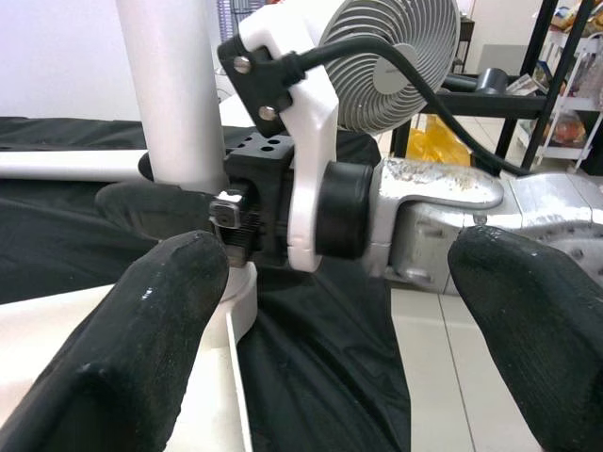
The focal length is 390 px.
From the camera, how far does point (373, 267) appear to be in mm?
177

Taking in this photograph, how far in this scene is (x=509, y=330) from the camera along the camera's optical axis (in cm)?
7.9

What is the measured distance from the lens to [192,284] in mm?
79

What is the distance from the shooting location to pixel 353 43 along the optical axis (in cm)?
14.2

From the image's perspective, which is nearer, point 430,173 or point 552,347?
point 552,347

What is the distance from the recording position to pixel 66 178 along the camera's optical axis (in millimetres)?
325

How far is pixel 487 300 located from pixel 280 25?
0.371 ft

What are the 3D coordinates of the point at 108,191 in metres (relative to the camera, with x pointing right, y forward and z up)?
(-0.096, 0.187, 0.017)

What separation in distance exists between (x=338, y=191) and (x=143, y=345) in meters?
0.114

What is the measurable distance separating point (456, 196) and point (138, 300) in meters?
0.133

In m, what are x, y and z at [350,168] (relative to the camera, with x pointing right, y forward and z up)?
(0.020, 0.168, 0.026)

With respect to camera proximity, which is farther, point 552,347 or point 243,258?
point 243,258

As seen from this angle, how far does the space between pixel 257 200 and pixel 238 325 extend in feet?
0.246

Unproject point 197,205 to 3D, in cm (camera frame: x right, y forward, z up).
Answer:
(-4.9, 17.5, 0.9)

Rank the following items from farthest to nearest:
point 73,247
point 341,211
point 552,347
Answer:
point 73,247 > point 341,211 > point 552,347

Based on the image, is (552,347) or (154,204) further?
(154,204)

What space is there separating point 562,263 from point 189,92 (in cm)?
14.8

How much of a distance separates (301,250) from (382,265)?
3.8 centimetres

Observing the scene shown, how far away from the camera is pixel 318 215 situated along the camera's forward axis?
163 mm

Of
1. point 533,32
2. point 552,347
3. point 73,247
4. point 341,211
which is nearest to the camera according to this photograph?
point 552,347

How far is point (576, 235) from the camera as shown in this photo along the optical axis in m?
0.149

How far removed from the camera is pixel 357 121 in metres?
0.528

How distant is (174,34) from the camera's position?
15.0 cm
